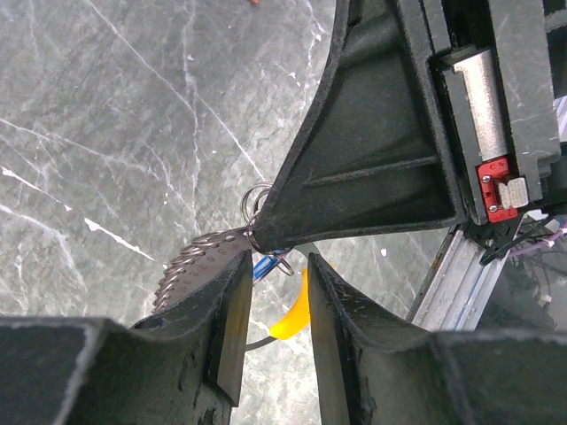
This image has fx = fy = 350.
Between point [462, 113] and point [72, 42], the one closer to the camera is point [462, 113].
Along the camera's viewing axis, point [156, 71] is 475mm out.
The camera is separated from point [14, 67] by 444mm.
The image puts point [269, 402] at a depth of 436mm.
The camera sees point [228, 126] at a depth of 481mm.
